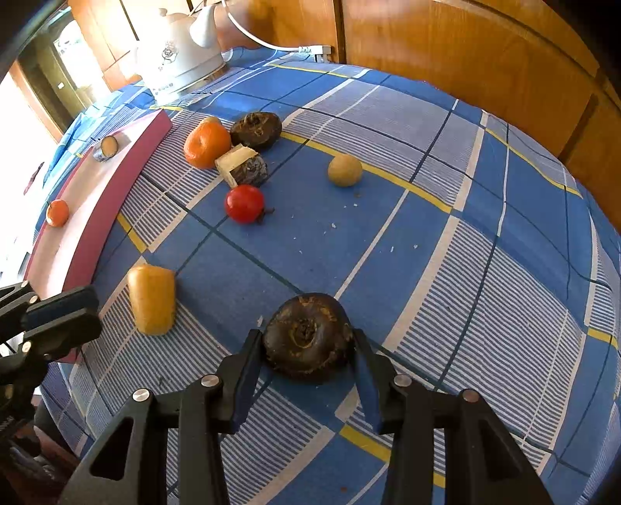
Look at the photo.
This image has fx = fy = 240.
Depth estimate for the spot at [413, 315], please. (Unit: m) Around 0.122 m.
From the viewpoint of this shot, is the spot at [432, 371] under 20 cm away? yes
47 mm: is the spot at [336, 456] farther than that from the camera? yes
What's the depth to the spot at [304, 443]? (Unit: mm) Close to 100 mm.
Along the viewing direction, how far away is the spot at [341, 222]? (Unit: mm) I'd say 151 mm.
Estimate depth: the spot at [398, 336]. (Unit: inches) Estimated at 4.7 in.
